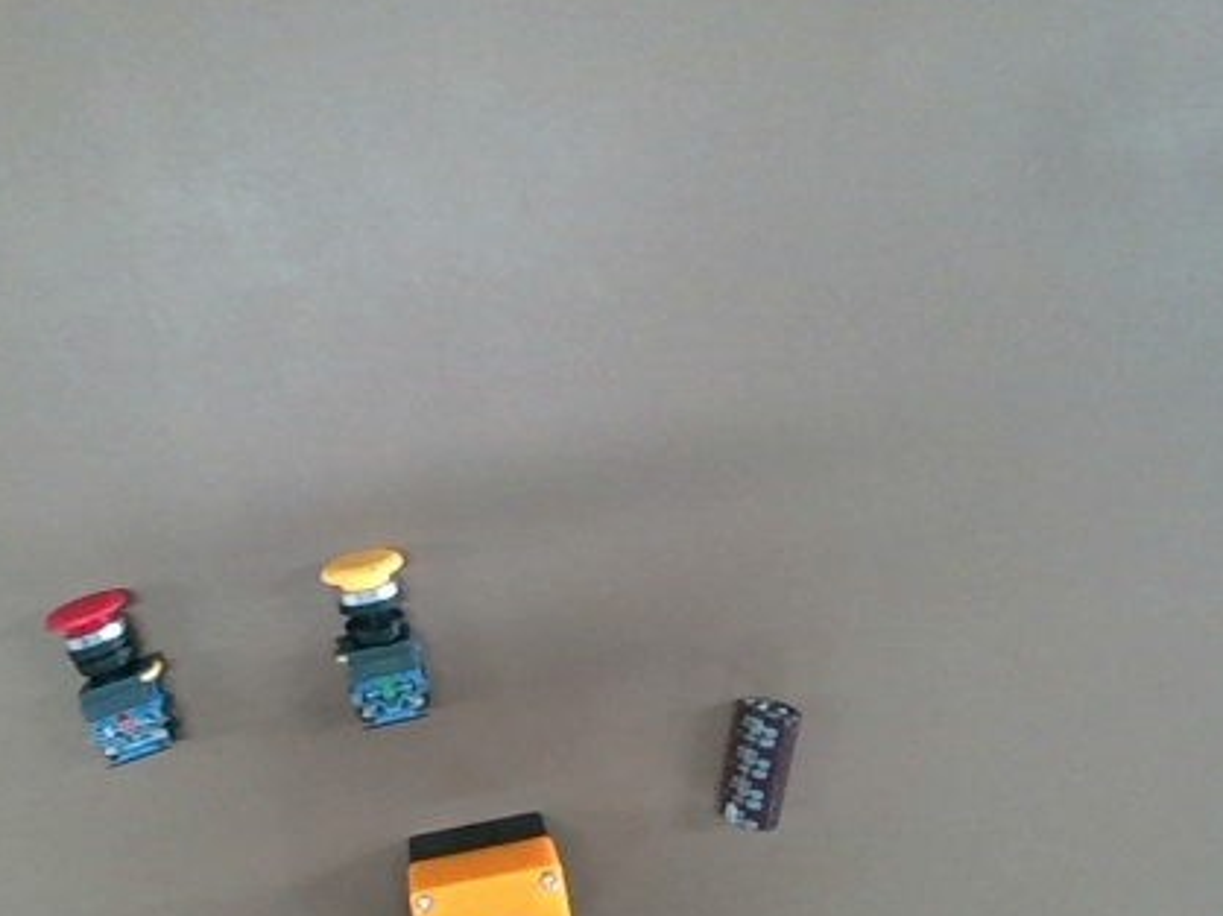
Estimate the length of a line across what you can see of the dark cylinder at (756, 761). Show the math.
Real size ≈ 6.5 cm
Endpoints: (744, 826), (769, 699)
Size in pixels = √((769 − 744)² + (826 − 699)²) = 129 px
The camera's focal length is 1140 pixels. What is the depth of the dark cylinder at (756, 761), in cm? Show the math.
Depth = focal length × real size / size in pixels = 1140 × 6.5 / 129 = 57.4 cm
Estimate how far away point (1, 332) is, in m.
0.517
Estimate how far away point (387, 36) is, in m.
0.501
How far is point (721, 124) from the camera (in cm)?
51.9
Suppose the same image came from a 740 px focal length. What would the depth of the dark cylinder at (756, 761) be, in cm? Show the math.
Depth = focal length × real size / size in pixels = 740 × 6.5 / 129 = 37.3 cm
